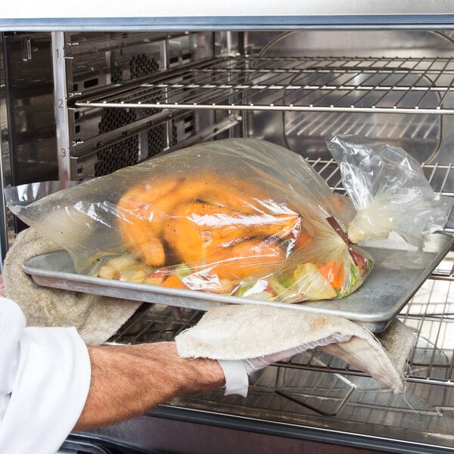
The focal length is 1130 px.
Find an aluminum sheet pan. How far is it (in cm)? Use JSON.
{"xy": [356, 306], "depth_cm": 118.7}
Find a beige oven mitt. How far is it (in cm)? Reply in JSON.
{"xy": [293, 337], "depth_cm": 115.4}
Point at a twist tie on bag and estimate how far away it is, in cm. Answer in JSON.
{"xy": [343, 237], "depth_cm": 126.2}
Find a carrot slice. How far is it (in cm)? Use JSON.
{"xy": [334, 273], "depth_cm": 121.6}
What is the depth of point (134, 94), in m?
1.555
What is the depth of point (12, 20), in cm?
125.9
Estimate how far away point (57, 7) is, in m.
1.221
